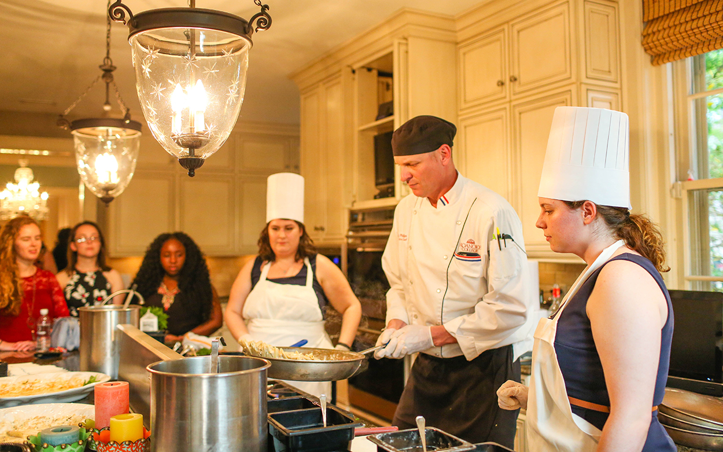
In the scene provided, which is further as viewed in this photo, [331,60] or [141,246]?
[141,246]

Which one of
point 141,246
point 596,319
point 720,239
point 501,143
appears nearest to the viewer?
point 596,319

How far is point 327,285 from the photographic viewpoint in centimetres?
277

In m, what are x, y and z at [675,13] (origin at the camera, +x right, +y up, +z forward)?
(1.46, 0.99, 2.64)

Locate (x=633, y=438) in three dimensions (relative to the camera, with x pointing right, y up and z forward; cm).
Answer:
(49, -38, 102)

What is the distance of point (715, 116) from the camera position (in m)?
2.68

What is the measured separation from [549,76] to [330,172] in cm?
191

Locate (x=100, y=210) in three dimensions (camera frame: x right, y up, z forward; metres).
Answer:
(-2.66, 0.15, 5.80)

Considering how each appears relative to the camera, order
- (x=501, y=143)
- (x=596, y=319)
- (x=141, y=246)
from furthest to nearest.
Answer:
(x=141, y=246) > (x=501, y=143) > (x=596, y=319)

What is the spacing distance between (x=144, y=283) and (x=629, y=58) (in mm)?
3275

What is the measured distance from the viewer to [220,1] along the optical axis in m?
3.18

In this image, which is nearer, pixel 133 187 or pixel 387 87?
pixel 387 87

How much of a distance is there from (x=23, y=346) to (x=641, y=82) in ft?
10.7

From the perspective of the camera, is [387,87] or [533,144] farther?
[387,87]

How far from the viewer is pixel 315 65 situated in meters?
4.41

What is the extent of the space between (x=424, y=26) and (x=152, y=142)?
3531 millimetres

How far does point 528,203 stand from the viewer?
3.01 meters

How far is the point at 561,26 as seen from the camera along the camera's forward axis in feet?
9.37

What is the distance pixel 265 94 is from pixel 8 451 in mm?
4465

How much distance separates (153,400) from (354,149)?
3111 millimetres

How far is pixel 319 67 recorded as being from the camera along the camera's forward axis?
4.37 meters

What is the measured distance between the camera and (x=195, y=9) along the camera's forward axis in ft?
4.04

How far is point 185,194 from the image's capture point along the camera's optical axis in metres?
6.03
